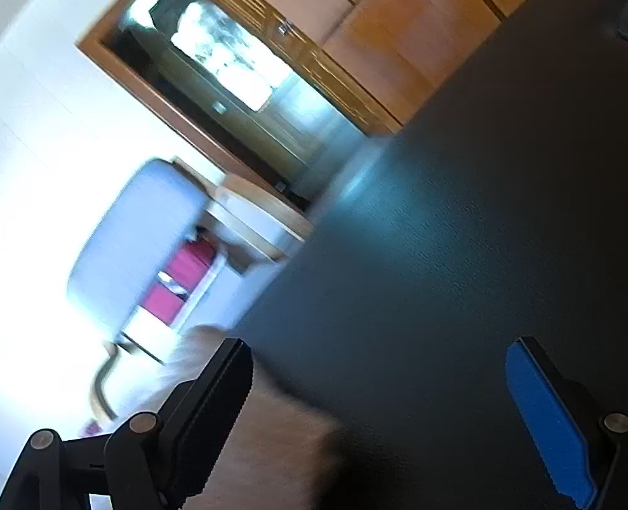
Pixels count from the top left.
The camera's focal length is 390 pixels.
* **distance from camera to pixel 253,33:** 235.7 centimetres
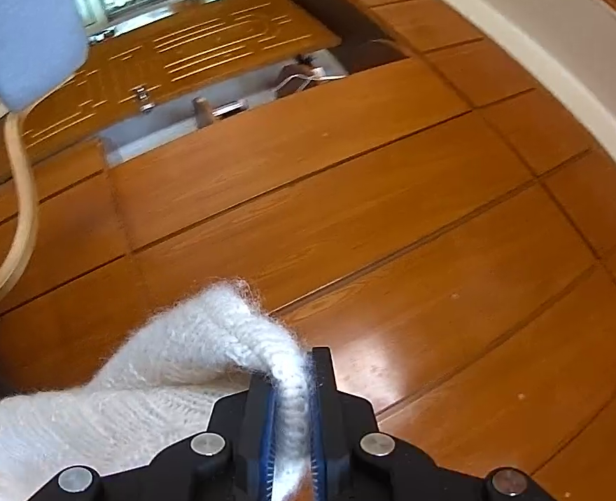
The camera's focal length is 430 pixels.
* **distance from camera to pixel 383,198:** 133.6 centimetres
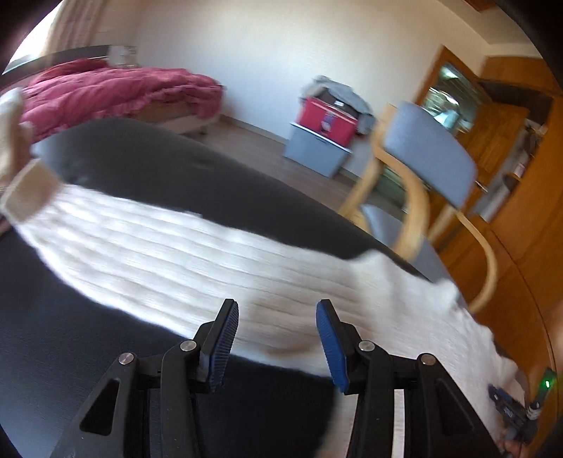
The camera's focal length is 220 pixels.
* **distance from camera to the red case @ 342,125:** 157.4 centimetres
